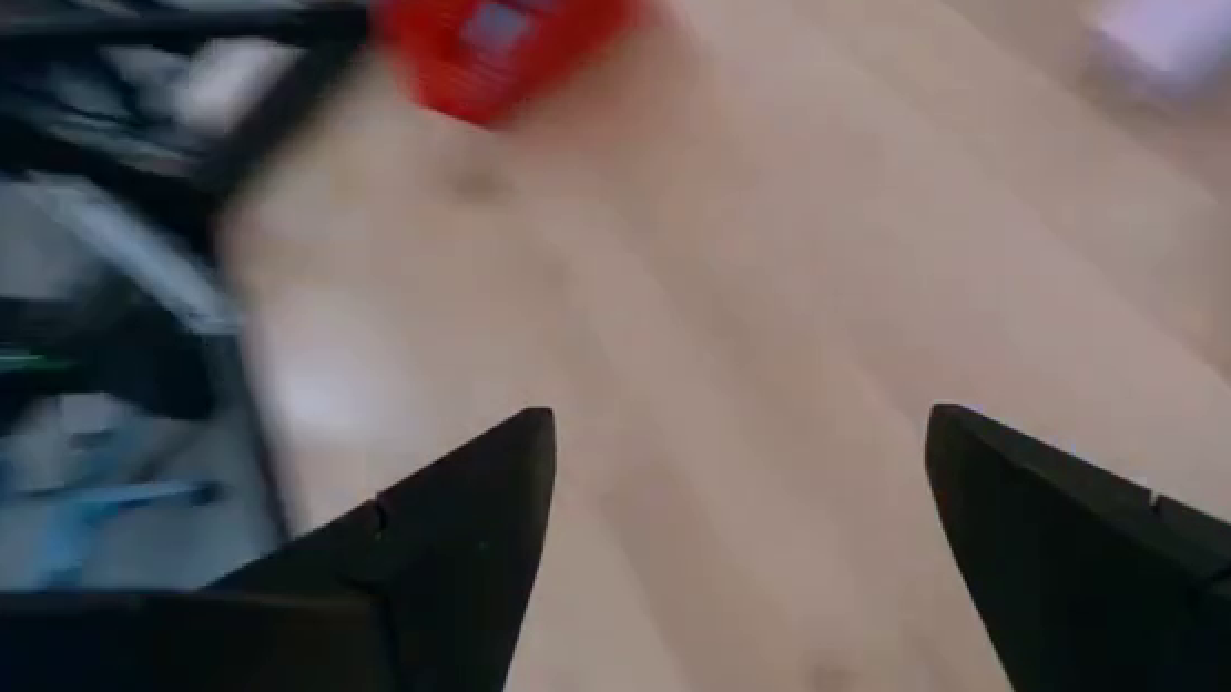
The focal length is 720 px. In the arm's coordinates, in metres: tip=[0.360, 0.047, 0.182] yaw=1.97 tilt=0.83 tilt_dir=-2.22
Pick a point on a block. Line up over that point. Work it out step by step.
Block: pixel (1189, 18)
Going straight down, the gripper lands at: (957, 514)
Gap right in the image ≈ 0.106 m
Gap up in the image ≈ 0.170 m
Image right, in the arm's axes = (cos(yaw), sin(yaw)) = (cos(1.97), sin(1.97)) = (-0.389, 0.921)
Image up, in the arm's axes = (-sin(yaw), cos(yaw)) = (-0.921, -0.389)
Move = gap right × image right + gap up × image up = 0.106 × (-0.389, 0.921) + 0.170 × (-0.921, -0.389) = (-0.198, 0.031) m
Goal = tip + move = (0.360, 0.047) + (-0.198, 0.031) = (0.162, 0.078) m
Length of the move = √((-0.198)² + 0.031²) = 0.200 m
Lined up already (within 0.02 m)? 0.200 ≥ 0.02, so no
